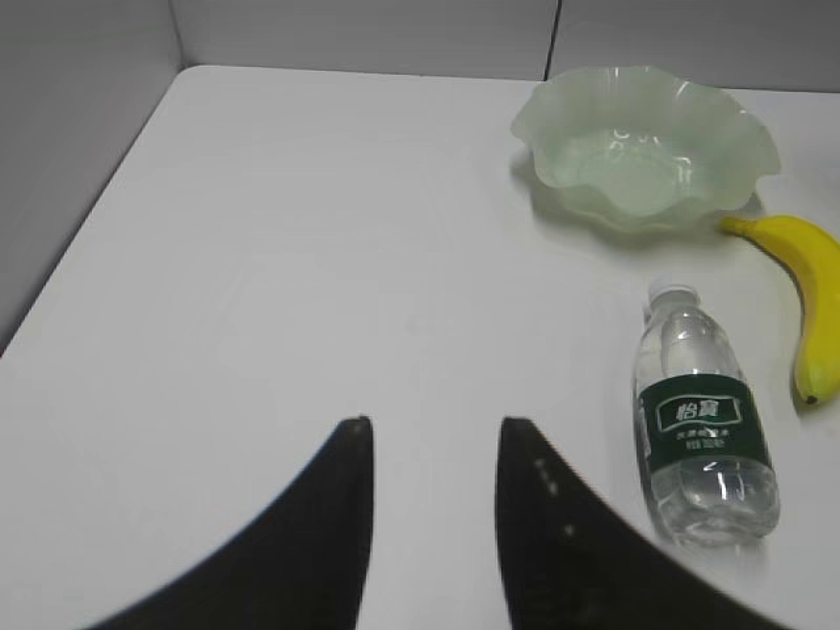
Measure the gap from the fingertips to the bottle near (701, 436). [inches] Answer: 11.0 inches.
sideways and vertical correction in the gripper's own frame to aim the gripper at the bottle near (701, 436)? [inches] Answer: Right by 5.9 inches, then down by 5.0 inches.
